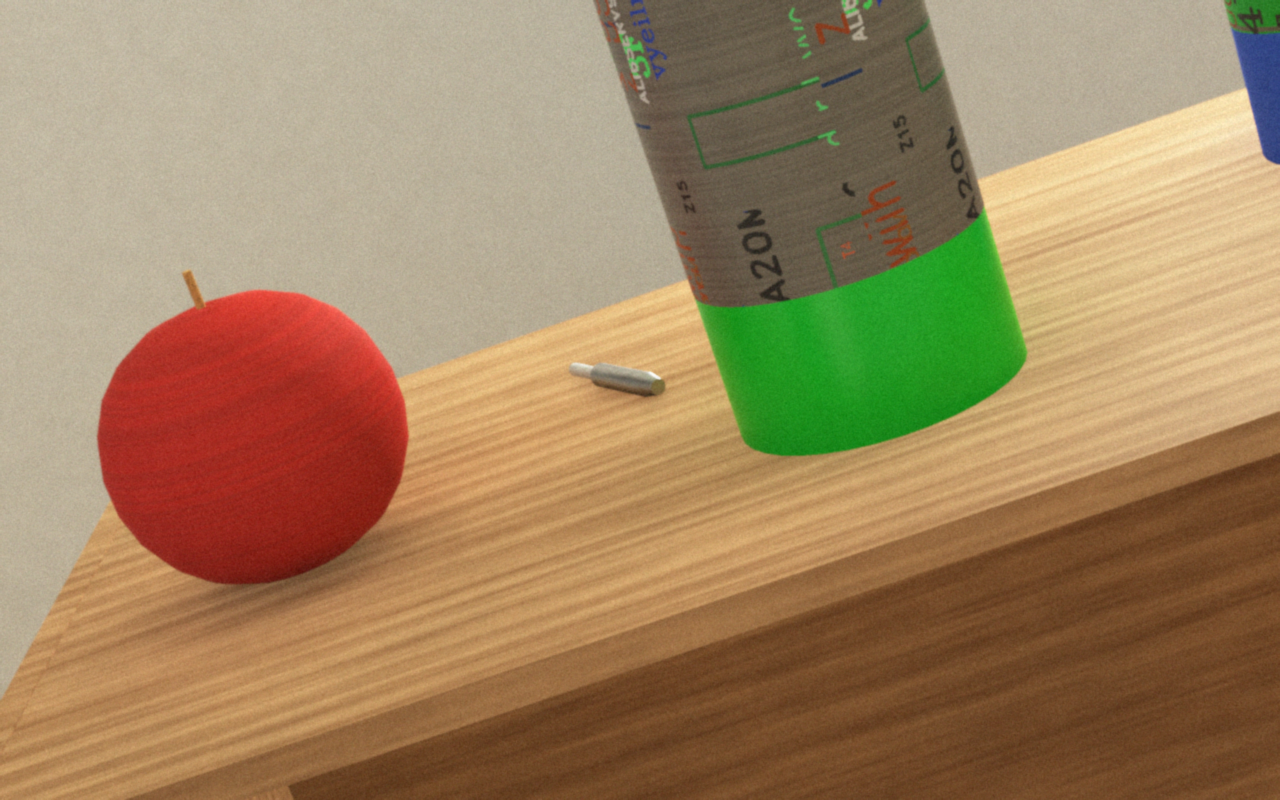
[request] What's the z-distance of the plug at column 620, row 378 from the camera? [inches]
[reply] 24.3
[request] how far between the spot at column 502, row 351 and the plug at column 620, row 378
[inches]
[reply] 4.1
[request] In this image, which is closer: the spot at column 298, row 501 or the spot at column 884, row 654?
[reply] spot at column 298, row 501
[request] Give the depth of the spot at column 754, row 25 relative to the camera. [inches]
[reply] 19.1
